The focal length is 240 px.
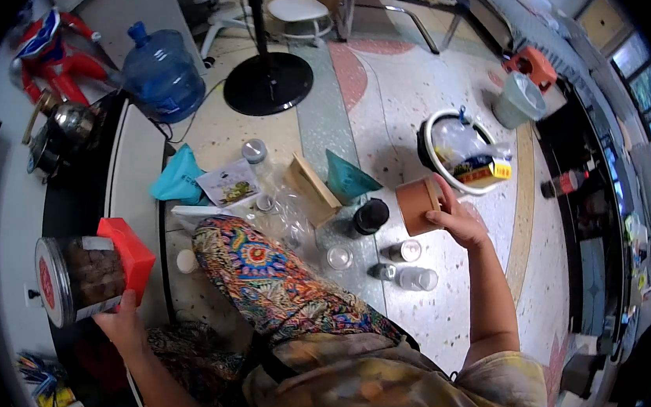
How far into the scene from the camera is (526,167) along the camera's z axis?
3.074 feet

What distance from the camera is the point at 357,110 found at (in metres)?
0.927

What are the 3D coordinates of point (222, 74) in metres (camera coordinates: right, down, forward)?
(-0.474, -0.613, 0.933)

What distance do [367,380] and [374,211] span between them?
40.4 centimetres

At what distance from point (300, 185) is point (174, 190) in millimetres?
380

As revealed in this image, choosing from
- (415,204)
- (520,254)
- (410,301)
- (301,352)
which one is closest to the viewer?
(301,352)

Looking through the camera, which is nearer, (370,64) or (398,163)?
(398,163)

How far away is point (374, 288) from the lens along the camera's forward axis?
2.478 ft

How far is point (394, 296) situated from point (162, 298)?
0.757 m

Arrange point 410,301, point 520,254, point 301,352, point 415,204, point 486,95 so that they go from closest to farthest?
point 301,352
point 415,204
point 410,301
point 520,254
point 486,95

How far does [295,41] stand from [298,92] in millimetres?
393

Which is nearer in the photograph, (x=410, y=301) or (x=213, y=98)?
(x=410, y=301)

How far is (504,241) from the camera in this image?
0.824 meters

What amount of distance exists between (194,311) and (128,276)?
0.623 m

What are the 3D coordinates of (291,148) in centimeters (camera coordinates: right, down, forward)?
(-12.2, -20.0, 85.5)

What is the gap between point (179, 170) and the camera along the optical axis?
570 mm

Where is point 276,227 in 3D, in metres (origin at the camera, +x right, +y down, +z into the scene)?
(-0.156, 0.074, 0.751)

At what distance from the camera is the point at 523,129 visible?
3.327 ft

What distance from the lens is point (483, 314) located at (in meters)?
0.275

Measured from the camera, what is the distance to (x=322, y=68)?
0.990 m

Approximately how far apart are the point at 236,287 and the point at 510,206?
3.741 feet

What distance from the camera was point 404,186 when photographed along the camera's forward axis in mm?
415
